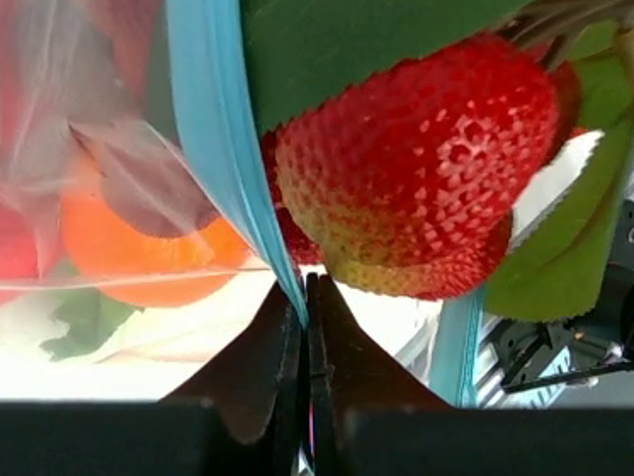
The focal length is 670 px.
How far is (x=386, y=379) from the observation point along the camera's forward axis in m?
0.086

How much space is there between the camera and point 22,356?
335 millimetres

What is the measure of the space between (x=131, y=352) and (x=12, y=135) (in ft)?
0.489

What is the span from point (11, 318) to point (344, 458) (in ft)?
1.041

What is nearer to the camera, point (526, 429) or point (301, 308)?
point (526, 429)

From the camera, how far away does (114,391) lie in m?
0.368

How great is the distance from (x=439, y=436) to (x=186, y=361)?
0.368 meters

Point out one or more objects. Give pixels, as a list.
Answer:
- blue zipper [206,41]

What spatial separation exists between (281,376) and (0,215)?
22.1 centimetres

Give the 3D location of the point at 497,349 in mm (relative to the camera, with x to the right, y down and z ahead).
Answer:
(146, 90, 542)

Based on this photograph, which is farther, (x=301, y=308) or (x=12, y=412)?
(x=301, y=308)

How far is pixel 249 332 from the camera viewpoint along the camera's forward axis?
105mm

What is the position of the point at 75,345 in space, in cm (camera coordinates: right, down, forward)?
(-12.5, 5.6, 34.6)

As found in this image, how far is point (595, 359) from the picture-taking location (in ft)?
1.972

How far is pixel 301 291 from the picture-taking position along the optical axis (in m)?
0.127

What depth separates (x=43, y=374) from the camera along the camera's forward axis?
344mm

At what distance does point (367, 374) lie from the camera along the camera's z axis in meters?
0.088
